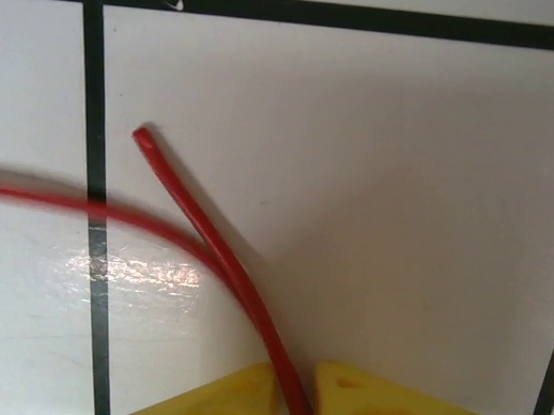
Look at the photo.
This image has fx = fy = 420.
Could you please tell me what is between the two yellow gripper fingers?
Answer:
A red cable-like strand is between the two yellow fingers.
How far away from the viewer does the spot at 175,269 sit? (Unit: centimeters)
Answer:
Somewhere near 8.8 cm.
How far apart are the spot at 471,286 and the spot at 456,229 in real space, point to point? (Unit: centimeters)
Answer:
I get 1.3 cm.
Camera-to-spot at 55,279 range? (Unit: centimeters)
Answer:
The depth is 9.2 cm.
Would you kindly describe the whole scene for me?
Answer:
A glossy white surface is divided by dark lines, with light reflecting off it on the left. A red cable or cord comes up from the bottom edge, with one length ending in a visible tip and another curving off to the left. Two yellow gripper fingers are partly visible at the bottom.
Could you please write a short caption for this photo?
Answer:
A red cable lies between yellow gripper fingers above a white surface marked with dark lines.
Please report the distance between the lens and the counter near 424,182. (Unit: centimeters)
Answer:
Its depth is about 8.0 cm.
